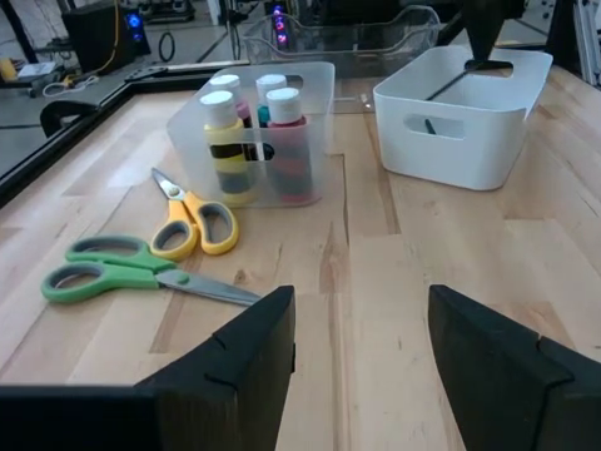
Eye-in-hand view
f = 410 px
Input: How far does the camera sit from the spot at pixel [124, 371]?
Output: 10.1 inches.
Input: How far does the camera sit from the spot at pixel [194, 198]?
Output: 15.7 inches.
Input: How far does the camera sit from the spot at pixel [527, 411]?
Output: 2.4 inches.
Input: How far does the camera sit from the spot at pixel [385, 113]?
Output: 14.7 inches.
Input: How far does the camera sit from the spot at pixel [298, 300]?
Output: 11.3 inches.
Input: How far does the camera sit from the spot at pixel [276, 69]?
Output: 20.3 inches.
